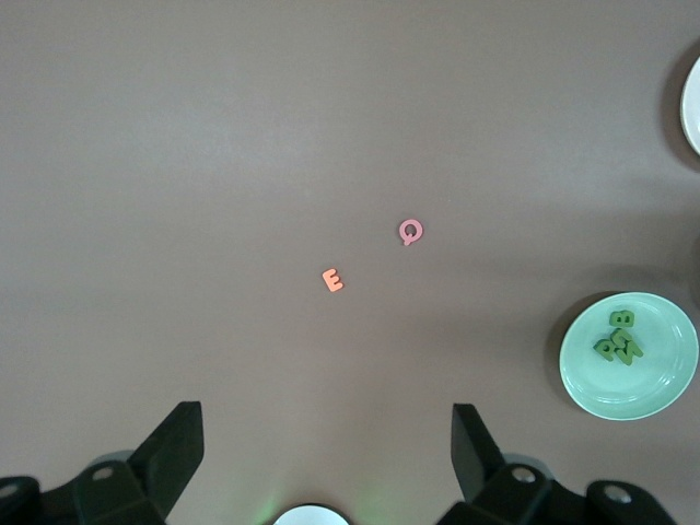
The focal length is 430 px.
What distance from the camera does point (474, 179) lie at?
607 millimetres

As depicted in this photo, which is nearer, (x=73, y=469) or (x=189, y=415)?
(x=189, y=415)

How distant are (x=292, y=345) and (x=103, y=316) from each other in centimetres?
30.2

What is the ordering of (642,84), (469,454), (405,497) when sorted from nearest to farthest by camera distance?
(469,454)
(642,84)
(405,497)

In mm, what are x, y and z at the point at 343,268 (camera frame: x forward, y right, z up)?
(635, -14, -2)

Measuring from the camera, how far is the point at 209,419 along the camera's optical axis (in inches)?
27.02

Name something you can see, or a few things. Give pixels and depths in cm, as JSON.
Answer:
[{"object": "green plate", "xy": [634, 387], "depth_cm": 64.6}]

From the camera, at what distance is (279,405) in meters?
0.677

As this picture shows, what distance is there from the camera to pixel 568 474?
2.231 feet

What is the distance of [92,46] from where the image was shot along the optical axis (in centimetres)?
59.4

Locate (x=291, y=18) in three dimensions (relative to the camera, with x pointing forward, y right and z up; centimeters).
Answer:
(57.8, -8.5, 34.2)

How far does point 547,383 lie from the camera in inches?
25.79

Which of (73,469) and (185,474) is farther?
(73,469)

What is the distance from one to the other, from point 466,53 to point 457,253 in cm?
27.7

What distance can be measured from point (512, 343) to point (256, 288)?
1.311 feet

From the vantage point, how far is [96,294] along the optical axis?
656 millimetres

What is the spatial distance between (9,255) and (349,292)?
0.530 metres

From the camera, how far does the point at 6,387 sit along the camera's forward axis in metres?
0.688
